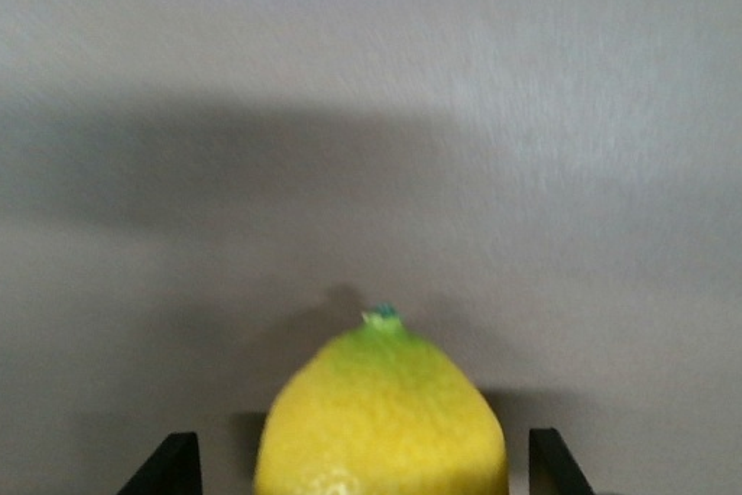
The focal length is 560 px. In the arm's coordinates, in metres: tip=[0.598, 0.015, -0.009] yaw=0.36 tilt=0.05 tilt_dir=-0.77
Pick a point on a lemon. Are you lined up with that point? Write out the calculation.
Lemon: at (382, 465)
Spot straight below the gripper: (365, 437)
Error right in the picture ~ 0.006 m
Error up in the picture ~ 0.024 m (measured parallel to the ground, though from here the point appears below the landing spot)
Picture right, in the arm's axes = (cos(yaw), sin(yaw)) = (cos(0.36), sin(0.36)) = (0.936, 0.352)
Picture up, in the arm's axes = (-sin(yaw), cos(yaw)) = (-0.352, 0.936)
Move = error right * picture right + error up * picture up = 0.006 * (0.936, 0.352) + 0.024 * (-0.352, 0.936) = (-0.003, 0.025) m
New position = tip + move = (0.598, 0.015) + (-0.003, 0.025) = (0.595, 0.040) m
Distance to move = sqrt((-0.003)**2 + 0.025**2) = 0.025 m
Lined up (within 0.02 m)? 0.025 >= 0.02, so no
